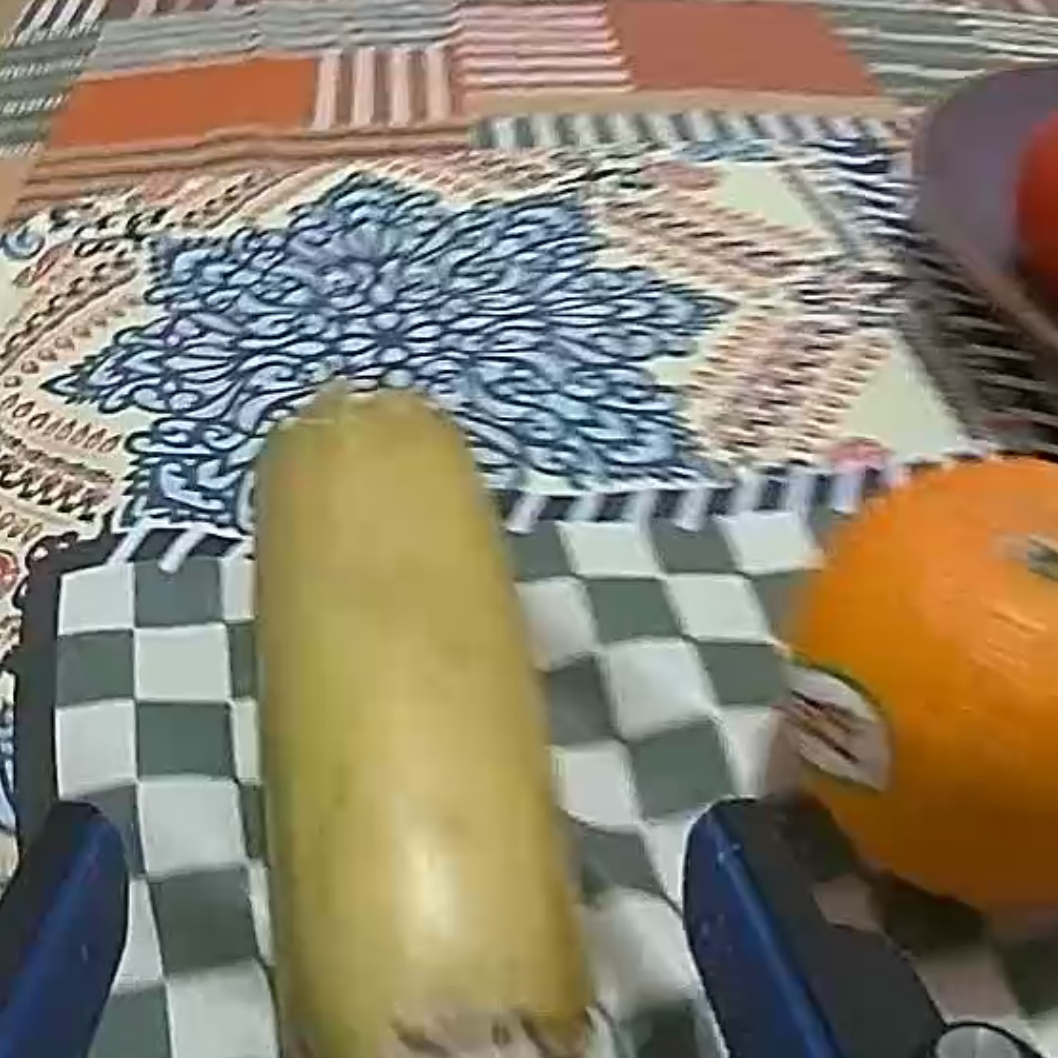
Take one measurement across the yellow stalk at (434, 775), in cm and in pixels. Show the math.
Actual span ≈ 3.6 cm
Endpoints: (259, 794), (551, 763)
Apparent span = √((551 − 259)² + (794 − 763)²) = 294 px
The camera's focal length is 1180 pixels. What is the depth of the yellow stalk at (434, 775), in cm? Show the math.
Depth = focal length × actual span / apparent span = 1180 × 3.6 / 294 = 14.4 cm
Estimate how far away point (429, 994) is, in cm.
11.6
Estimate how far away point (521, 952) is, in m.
0.120
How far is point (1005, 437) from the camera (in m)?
0.216
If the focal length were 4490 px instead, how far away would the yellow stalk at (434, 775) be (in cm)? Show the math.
Depth = focal length × actual span / apparent span = 4490 × 3.6 / 294 = 55.0 cm
